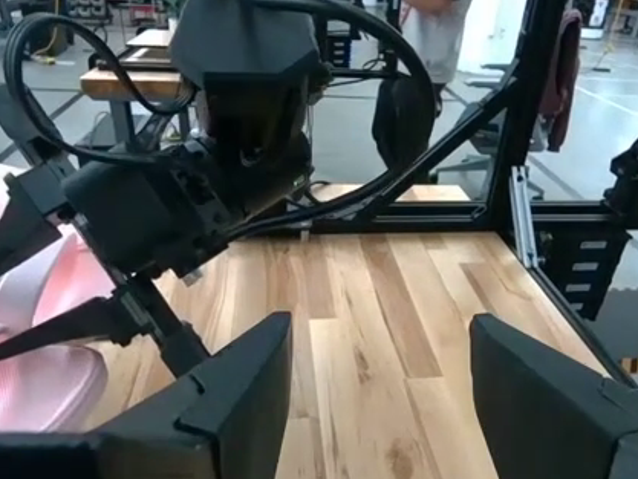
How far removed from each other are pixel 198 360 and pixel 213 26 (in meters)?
0.170

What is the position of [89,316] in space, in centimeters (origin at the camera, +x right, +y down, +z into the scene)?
(-11.8, 4.0, 25.9)

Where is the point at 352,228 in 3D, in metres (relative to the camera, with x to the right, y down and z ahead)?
(0.055, -0.017, 0.789)

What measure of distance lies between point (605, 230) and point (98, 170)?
826mm

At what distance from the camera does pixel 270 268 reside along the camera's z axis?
2.273 ft

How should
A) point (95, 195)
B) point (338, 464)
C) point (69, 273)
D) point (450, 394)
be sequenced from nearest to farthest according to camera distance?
point (95, 195)
point (69, 273)
point (338, 464)
point (450, 394)

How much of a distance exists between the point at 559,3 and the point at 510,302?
1.274ft

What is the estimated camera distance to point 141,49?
2013mm

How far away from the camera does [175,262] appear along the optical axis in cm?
27.4

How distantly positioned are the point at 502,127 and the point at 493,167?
0.065 metres

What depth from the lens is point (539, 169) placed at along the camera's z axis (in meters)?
3.306

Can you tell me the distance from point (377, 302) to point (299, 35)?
44.5cm

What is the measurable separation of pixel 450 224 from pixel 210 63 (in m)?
0.638

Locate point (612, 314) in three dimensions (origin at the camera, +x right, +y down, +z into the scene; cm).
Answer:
(136.2, 34.7, 220.9)

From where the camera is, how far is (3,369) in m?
0.263

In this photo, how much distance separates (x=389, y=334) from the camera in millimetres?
575

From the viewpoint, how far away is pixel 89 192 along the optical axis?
0.837 ft

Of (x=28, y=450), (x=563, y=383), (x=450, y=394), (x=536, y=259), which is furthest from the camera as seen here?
(x=536, y=259)

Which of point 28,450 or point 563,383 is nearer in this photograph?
point 28,450

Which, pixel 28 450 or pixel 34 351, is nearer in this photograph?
pixel 28 450

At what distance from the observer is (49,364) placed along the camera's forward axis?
0.267 metres

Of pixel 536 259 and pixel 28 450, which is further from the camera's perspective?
pixel 536 259

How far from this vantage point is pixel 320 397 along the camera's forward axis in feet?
1.595
